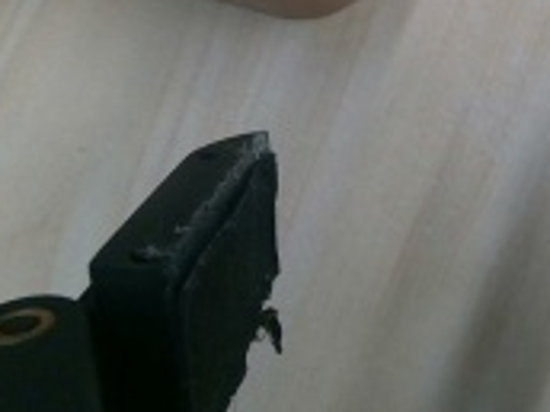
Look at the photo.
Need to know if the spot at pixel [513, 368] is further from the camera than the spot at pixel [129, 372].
Yes
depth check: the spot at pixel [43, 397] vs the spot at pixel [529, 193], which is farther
spot at pixel [529, 193]
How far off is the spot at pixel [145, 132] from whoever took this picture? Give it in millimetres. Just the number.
164
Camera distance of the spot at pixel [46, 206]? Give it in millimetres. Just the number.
169
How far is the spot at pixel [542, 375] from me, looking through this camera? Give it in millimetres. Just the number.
139
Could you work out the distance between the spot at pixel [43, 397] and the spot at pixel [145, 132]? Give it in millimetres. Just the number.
106
